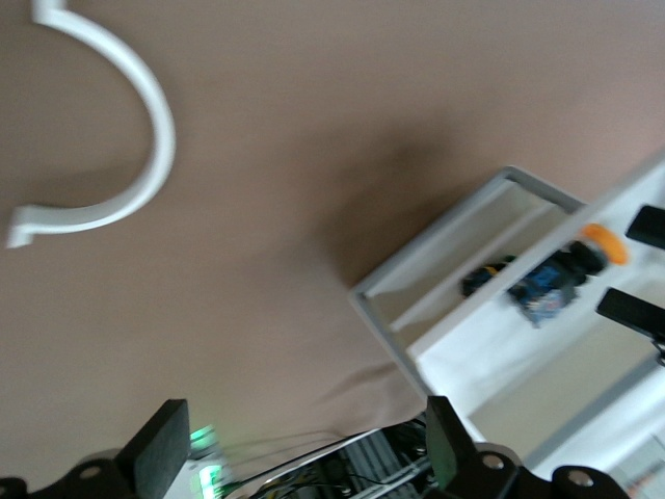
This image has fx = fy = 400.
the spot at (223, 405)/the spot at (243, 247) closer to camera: The spot at (243, 247)
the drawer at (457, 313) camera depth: 32.7 centimetres
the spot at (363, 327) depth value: 62.1 centimetres
